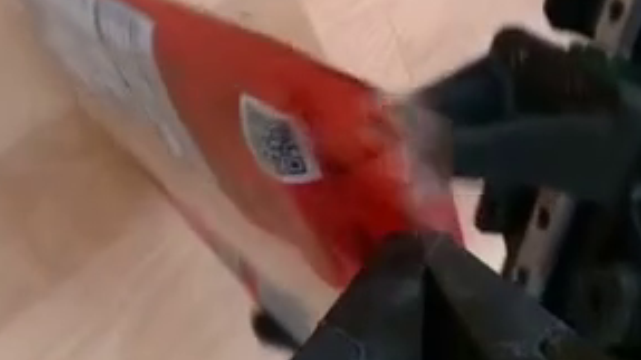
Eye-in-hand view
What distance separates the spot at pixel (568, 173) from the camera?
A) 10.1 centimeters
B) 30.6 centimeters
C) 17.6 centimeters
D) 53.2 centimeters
C

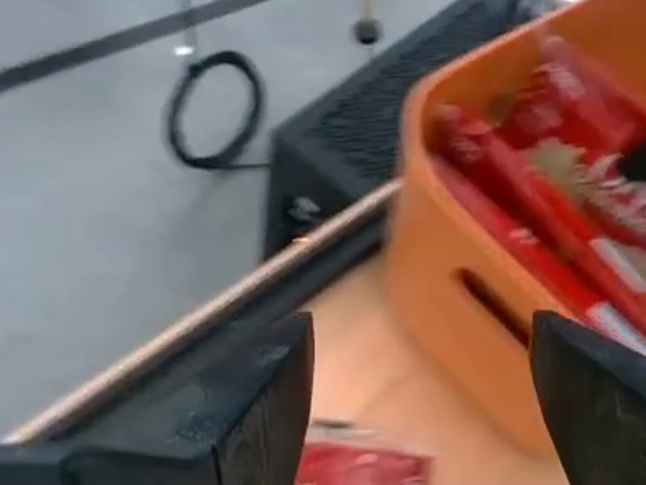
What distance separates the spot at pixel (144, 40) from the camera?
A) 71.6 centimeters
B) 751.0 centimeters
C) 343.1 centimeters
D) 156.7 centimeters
D

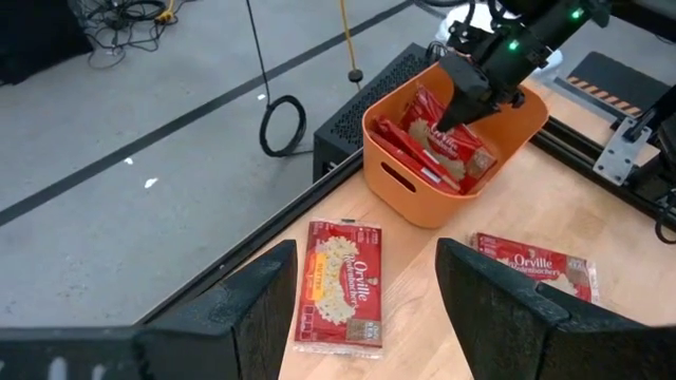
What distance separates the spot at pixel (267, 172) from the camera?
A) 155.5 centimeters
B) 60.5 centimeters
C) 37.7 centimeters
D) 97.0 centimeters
A

